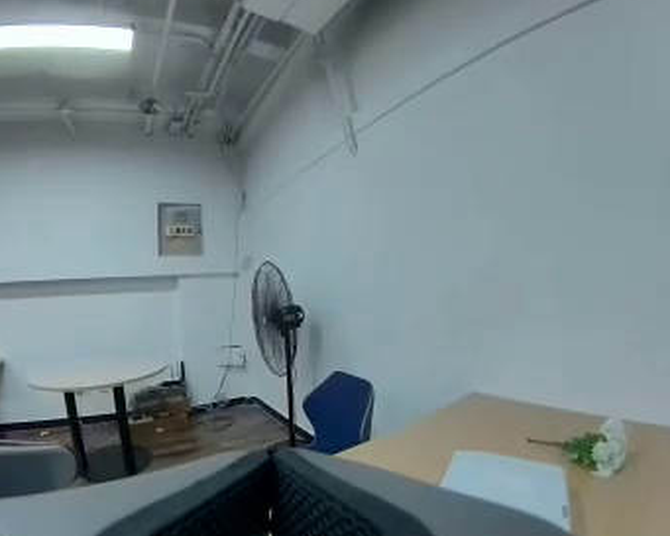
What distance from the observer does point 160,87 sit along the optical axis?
2258 mm

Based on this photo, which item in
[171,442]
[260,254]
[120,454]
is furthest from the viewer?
[260,254]

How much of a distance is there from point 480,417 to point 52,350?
10.355 feet

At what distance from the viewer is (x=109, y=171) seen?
2.287m

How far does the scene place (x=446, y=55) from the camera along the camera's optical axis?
1.222m

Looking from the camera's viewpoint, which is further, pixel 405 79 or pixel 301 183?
pixel 301 183

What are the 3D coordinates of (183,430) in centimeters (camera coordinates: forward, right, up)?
(210.5, -126.8, -140.0)

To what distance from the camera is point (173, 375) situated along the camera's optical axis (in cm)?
248.2

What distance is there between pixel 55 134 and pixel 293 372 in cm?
311.9

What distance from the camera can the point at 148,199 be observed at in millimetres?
2501

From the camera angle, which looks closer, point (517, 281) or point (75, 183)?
point (517, 281)

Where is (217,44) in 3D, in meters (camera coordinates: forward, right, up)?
(1.813, -0.763, 1.644)

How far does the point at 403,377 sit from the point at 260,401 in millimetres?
1925

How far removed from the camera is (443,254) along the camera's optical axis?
1.281 m

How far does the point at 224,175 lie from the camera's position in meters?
2.992

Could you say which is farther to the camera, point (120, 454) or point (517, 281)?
point (120, 454)

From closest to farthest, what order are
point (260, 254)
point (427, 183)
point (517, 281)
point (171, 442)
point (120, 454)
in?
point (517, 281)
point (427, 183)
point (120, 454)
point (171, 442)
point (260, 254)

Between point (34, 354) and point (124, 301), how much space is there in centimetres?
100.7

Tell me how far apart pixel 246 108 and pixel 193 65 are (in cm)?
60.5

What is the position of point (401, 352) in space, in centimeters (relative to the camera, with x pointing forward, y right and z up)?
(142.7, 33.3, -40.3)

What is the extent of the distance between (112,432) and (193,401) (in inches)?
33.80

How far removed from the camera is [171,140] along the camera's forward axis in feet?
8.787

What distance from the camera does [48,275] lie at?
1889mm
